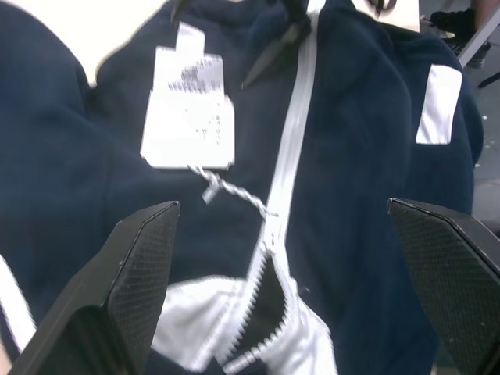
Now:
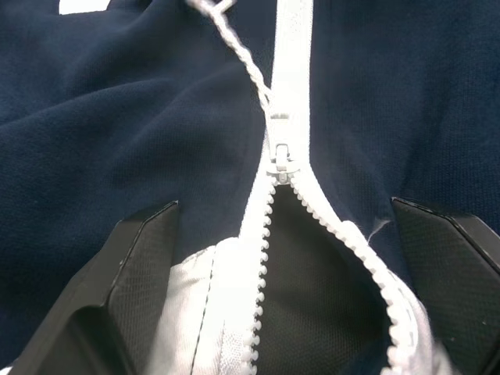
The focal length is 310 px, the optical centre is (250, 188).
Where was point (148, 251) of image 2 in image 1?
on the gripper
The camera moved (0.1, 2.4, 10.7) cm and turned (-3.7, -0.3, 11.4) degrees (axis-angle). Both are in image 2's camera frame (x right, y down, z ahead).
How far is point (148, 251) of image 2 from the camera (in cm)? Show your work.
In image 1: it moves with the camera, so can't triangulate
Depth by eye ≈ 7.6 cm
